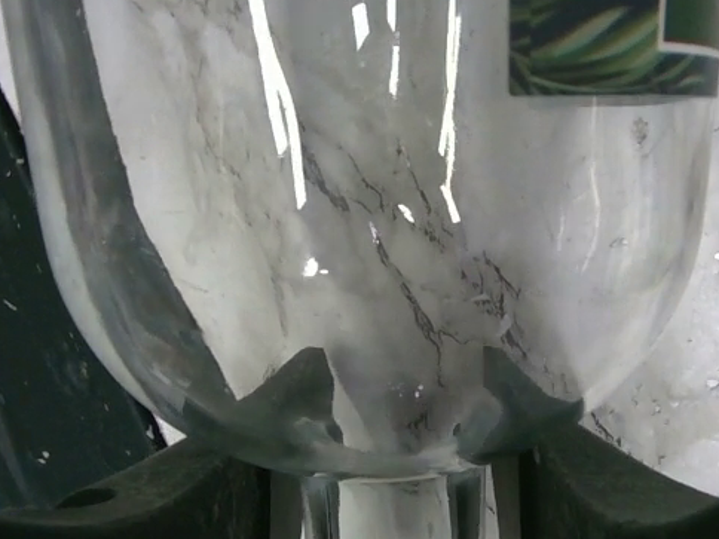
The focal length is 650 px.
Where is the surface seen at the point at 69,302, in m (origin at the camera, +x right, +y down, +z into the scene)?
(-0.075, 0.009, 0.175)

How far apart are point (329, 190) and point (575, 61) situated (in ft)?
0.225

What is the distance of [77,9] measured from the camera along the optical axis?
151mm

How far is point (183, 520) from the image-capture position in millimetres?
71

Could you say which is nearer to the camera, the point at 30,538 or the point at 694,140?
the point at 30,538

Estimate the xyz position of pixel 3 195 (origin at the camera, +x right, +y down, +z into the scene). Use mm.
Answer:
(-91, -19, 176)

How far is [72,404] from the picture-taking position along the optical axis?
0.185 m

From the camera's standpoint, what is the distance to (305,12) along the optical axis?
0.444 ft

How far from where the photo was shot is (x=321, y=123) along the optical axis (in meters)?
0.141

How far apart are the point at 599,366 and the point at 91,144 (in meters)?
0.127

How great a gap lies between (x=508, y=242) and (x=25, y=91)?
0.121m

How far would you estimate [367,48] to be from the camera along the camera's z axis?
13.4 cm

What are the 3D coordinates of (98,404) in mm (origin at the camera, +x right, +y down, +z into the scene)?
(-71, 37, 183)

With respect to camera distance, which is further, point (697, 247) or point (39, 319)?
point (39, 319)

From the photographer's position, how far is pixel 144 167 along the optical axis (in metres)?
0.154

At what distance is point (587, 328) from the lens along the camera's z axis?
0.450 feet

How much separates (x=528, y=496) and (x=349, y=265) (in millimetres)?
70

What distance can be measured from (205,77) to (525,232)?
0.253 feet

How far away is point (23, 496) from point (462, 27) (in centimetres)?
18.0

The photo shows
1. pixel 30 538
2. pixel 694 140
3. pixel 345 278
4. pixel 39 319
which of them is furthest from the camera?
pixel 39 319

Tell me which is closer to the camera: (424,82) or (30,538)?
(30,538)

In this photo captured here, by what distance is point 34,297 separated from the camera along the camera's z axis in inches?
7.10

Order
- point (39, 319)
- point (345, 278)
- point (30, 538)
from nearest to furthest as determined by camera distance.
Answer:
point (30, 538)
point (345, 278)
point (39, 319)
